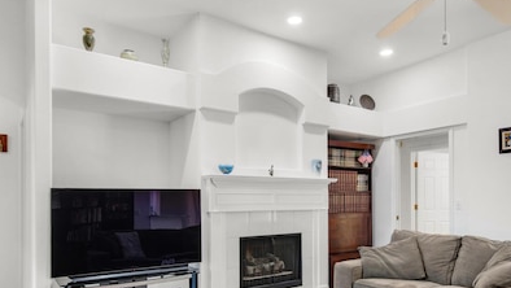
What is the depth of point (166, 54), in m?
4.215
